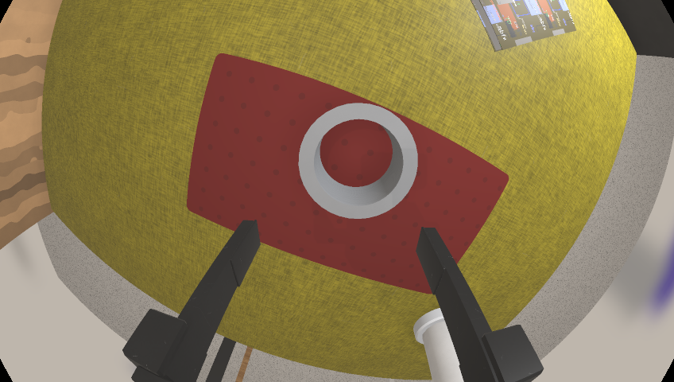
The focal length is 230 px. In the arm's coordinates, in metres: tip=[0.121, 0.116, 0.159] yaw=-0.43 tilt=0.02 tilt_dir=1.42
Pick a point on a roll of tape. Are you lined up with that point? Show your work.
Roll of tape: pixel (369, 194)
Going straight down, the gripper lands at: (342, 170)
Error right in the picture ~ 0.027 m
Error up in the picture ~ -0.016 m
Picture right, in the arm's axes = (cos(yaw), sin(yaw)) = (cos(-0.43), sin(-0.43)) = (0.909, -0.417)
Picture up, in the arm's axes = (-sin(yaw), cos(yaw)) = (0.417, 0.909)
Move = error right * picture right + error up * picture up = 0.027 * (0.909, -0.417) + (-0.016) * (0.417, 0.909) = (0.018, -0.026) m
Goal = tip + move = (0.121, 0.116) + (0.018, -0.026) = (0.139, 0.090) m
Distance to move = sqrt(0.018**2 + (-0.026)**2) = 0.032 m
Lined up (within 0.02 m)? 0.032 >= 0.02, so no
